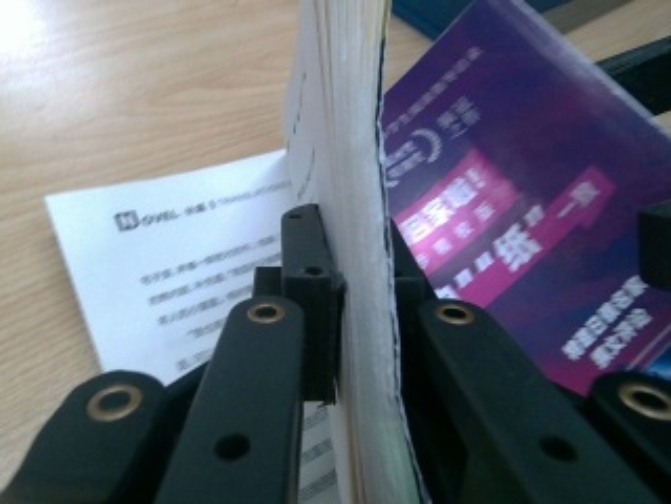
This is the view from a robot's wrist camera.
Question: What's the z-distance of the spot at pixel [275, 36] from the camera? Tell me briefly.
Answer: Roughly 0.226 metres from the viewpoint.

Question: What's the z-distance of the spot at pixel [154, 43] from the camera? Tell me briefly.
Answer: Roughly 0.203 metres from the viewpoint.

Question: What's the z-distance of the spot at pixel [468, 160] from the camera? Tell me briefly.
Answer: Roughly 0.159 metres from the viewpoint.

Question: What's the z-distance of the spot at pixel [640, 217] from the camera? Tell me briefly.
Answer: Roughly 0.111 metres from the viewpoint.

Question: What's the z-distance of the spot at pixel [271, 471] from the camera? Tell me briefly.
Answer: Roughly 0.047 metres from the viewpoint.

